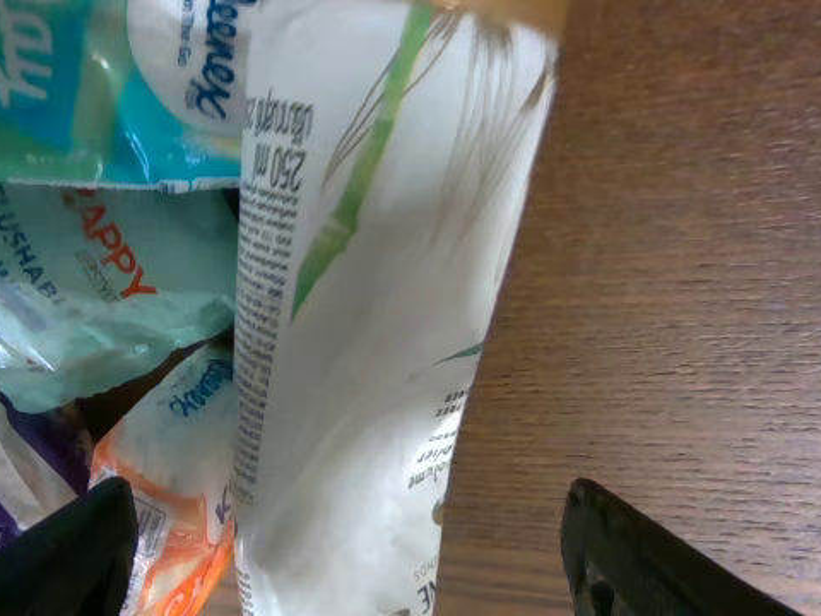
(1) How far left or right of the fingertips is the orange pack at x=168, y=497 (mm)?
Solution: Should be 33 millimeters left.
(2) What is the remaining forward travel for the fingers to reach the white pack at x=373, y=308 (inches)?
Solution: Close to 0.3 inches.
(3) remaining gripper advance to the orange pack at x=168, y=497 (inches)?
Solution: 0.4 inches or so.
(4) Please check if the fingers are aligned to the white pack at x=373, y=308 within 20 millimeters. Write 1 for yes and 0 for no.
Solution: 0
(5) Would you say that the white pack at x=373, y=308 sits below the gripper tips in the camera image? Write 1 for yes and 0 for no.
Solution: 0.
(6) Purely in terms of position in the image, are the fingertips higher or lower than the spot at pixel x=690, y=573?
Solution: In the image, the fingertips appear higher than the spot at pixel x=690, y=573.
